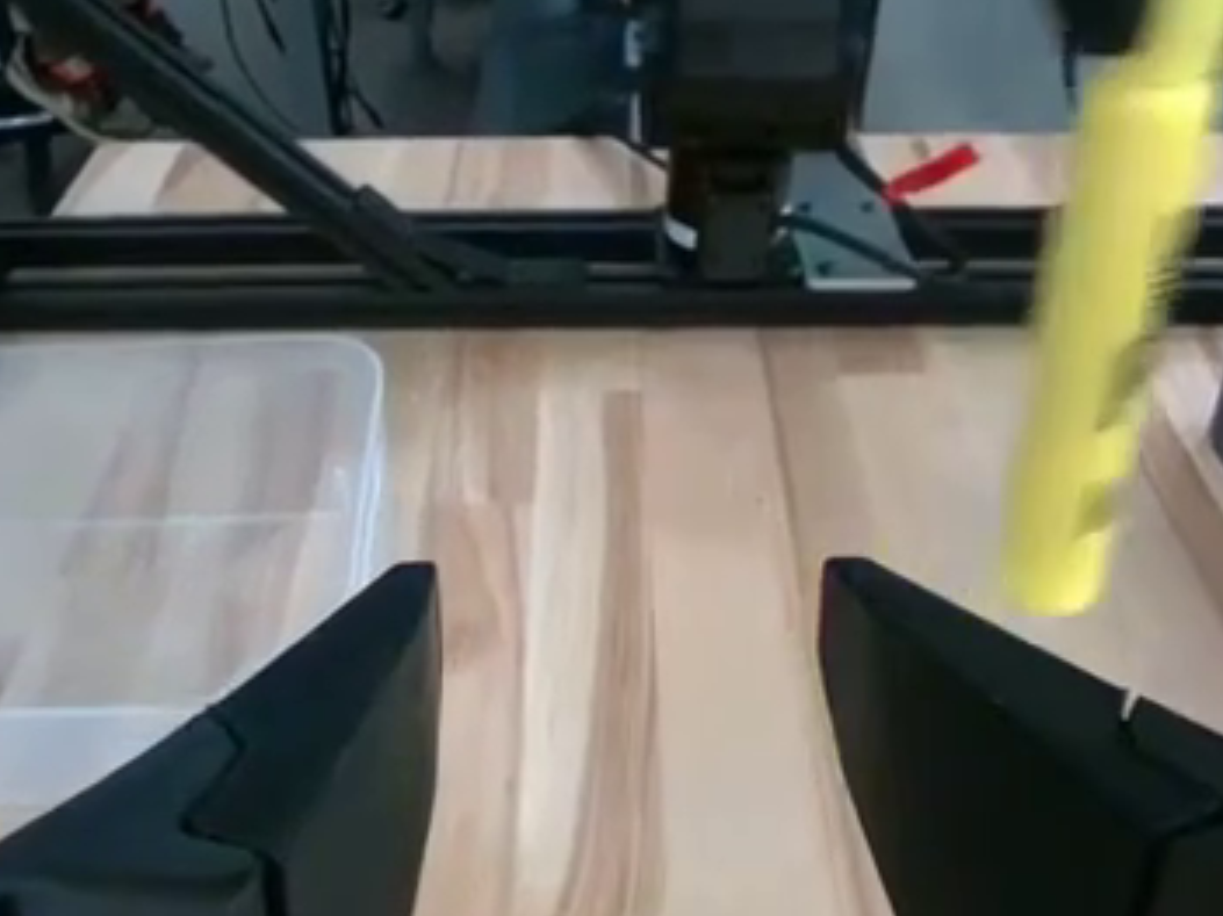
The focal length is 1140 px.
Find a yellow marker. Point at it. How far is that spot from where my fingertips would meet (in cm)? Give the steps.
Where the fingertips would meet: pixel (658, 618), depth ≈ 10.9 cm
Yellow marker: pixel (1123, 228), depth ≈ 15.8 cm
Forward = object depth - fingertip depth = 15.8 - 10.9 = 4.9 cm
Right of the fingertips ≈ 7.0 cm
Down from the fingertips ≈ -4.6 cm
Straight-line distance = √(forward² + right² + down²) = √(4.9² + 7.0² + (-4.6)²) = 9.7 cm
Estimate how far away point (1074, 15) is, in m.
0.145
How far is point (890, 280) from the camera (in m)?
0.511
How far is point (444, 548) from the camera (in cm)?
42.7
